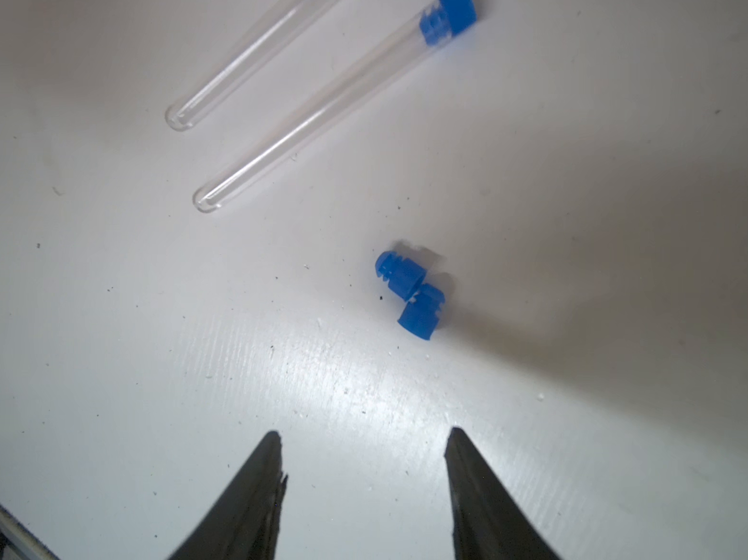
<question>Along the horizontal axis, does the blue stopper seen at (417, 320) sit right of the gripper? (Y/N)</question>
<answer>Y</answer>
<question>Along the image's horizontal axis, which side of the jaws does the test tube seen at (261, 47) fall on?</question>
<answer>Left</answer>
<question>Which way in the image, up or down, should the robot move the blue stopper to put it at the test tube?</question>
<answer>Up</answer>
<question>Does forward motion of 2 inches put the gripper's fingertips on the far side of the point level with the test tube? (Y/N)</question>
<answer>N</answer>
